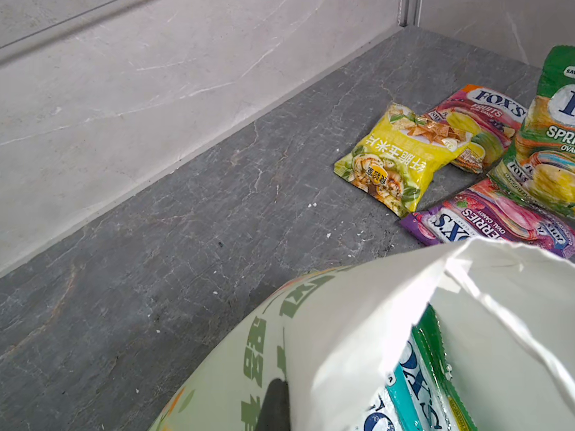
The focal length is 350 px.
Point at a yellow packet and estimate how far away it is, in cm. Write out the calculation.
Pixel: (391, 165)
Edge pixels: (370, 193), (428, 117)
Size in the image = √((428 - 370)² + (193 - 117)²) = 96 px
Actual size ≈ 13.3 cm
Distance from the camera = focal length · actual size / size in the image = 350 · 13.3 / 96 = 48.5 cm
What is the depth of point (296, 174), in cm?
51.8
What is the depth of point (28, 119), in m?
0.431
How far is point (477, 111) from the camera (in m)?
0.500
